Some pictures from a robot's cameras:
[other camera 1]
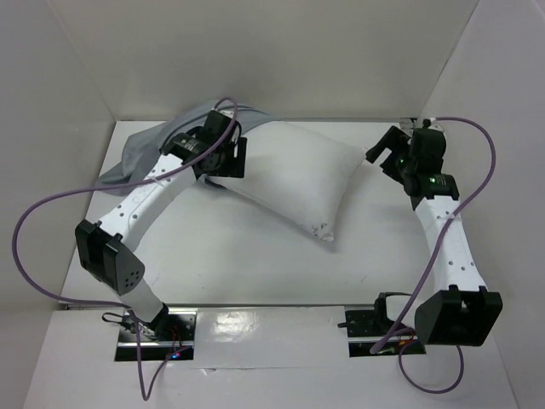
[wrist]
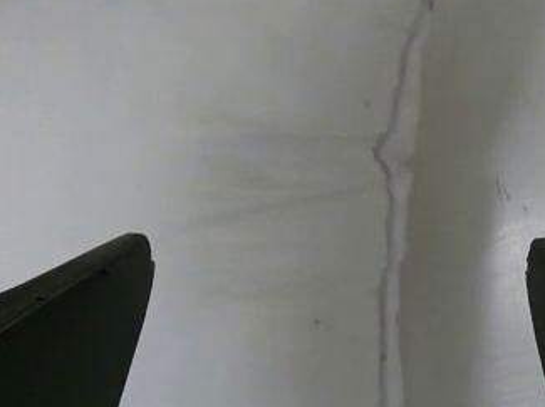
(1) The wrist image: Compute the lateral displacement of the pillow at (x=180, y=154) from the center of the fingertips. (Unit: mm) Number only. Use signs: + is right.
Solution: -71
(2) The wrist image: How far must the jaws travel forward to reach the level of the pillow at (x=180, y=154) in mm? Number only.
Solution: 99
